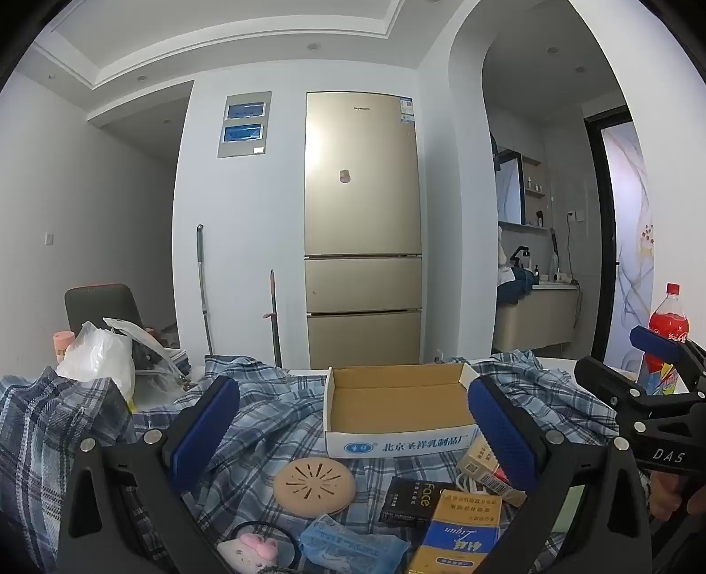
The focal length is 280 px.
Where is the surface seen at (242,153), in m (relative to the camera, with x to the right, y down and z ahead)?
(-0.721, -0.881, 1.543)

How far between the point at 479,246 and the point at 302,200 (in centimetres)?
107.4

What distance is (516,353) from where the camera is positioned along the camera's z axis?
0.54m

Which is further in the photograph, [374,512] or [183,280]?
[183,280]

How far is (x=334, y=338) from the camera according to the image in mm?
1221

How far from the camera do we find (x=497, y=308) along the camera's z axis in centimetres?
148.0

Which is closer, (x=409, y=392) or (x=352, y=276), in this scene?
(x=409, y=392)

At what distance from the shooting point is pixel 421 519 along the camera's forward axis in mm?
163

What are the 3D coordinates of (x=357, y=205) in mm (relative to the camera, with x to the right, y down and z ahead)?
(18, -358, 1171)

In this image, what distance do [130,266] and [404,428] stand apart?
3370 millimetres

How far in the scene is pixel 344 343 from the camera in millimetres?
1227

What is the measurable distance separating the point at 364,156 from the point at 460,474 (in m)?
1.22

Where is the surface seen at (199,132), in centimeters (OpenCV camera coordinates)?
(-106.2, -108.3, 147.6)

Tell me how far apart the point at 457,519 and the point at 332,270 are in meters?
1.09

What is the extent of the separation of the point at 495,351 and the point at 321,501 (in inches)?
64.72

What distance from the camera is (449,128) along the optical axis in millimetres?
1341

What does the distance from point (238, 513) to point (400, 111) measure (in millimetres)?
1485

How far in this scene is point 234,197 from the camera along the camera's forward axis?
5.156ft

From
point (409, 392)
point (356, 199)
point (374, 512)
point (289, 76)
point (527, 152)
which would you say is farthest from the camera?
point (527, 152)

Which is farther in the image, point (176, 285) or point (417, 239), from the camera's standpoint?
point (176, 285)

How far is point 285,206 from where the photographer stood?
5.325 feet

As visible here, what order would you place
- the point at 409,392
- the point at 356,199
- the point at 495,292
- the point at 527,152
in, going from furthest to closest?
1. the point at 527,152
2. the point at 495,292
3. the point at 356,199
4. the point at 409,392

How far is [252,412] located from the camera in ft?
1.10
